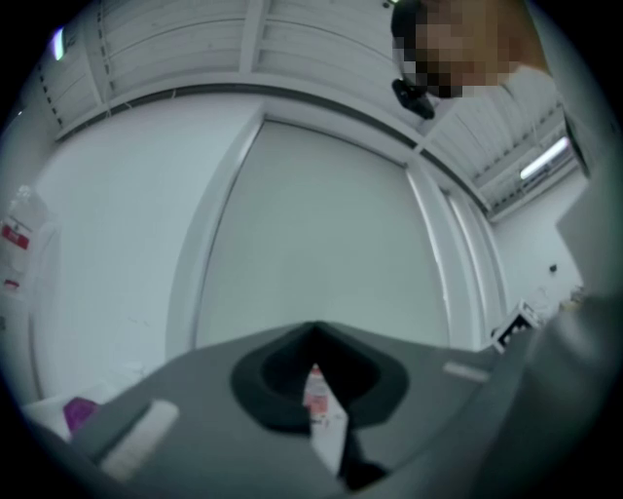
<question>So how far away from us is point (290, 162) in this picture?</question>
<answer>That's 0.842 metres.</answer>
<question>Identify whichever of point (403, 192) and point (294, 156) lies farther from the camera.</question>
<answer>Looks like point (403, 192).</answer>
<question>Estimate the true distance between point (259, 125) and point (290, 162).</question>
<answer>Close to 0.505 metres.</answer>
<question>In three-dimensional space, how far apart are point (273, 297) and point (403, 192)?</question>
<answer>approx 1.340 metres</answer>
<question>Is point (259, 125) more in the foreground than point (389, 328)?</question>
<answer>No</answer>
<question>Which one is closer to the lens, point (273, 297) or point (291, 117), in this image?</question>
<answer>Point (273, 297) is closest.</answer>
<question>Can you estimate how far point (294, 156) is from point (389, 328)?</question>
<answer>About 1.158 metres.</answer>
